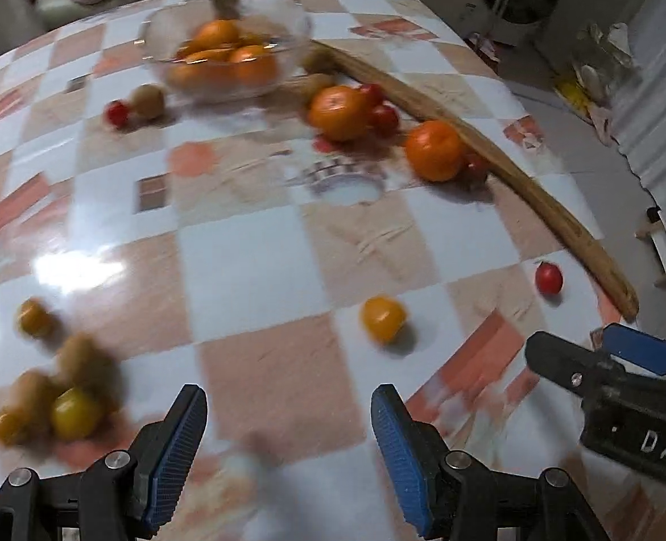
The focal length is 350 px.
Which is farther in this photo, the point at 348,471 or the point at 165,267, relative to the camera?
the point at 165,267

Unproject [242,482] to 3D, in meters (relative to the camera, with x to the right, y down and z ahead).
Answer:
(-0.037, 0.091, 0.128)

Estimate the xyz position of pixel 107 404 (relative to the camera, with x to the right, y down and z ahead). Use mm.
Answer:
(-104, 61, 129)

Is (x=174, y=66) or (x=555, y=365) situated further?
(x=174, y=66)

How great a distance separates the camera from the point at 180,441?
8.1 cm

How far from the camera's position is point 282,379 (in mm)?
151

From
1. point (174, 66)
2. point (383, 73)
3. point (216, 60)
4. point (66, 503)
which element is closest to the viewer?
point (66, 503)

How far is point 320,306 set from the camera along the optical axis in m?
0.169

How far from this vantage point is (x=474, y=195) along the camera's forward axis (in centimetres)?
22.1

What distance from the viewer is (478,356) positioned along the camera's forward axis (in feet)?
0.565

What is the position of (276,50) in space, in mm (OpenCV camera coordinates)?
(-31, -141, 189)

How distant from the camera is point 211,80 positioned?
0.188m

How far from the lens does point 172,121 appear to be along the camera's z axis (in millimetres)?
207

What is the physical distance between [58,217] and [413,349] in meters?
0.218

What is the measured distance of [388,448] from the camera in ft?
0.318

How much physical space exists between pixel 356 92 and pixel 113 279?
0.177 metres

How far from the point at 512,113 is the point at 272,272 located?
273mm

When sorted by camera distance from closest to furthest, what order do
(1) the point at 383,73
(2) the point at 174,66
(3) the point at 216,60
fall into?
(2) the point at 174,66, (3) the point at 216,60, (1) the point at 383,73

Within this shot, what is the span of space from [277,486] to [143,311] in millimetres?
104

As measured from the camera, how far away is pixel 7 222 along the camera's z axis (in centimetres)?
15.5

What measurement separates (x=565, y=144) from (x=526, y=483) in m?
1.776

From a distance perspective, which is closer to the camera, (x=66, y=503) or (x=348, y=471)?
(x=66, y=503)

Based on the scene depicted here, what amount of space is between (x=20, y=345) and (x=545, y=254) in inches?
12.94
